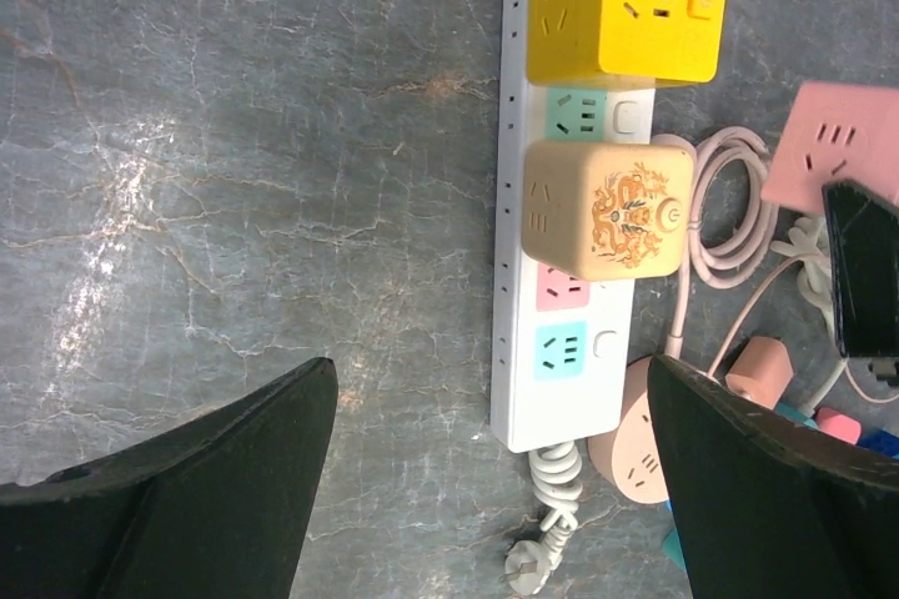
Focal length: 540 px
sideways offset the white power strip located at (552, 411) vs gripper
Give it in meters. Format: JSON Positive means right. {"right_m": 0.034}
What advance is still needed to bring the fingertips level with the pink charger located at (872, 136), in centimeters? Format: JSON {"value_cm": 12.6}
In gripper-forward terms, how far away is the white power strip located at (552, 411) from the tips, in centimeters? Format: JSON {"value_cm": 6.8}
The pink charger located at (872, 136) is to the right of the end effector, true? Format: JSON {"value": true}
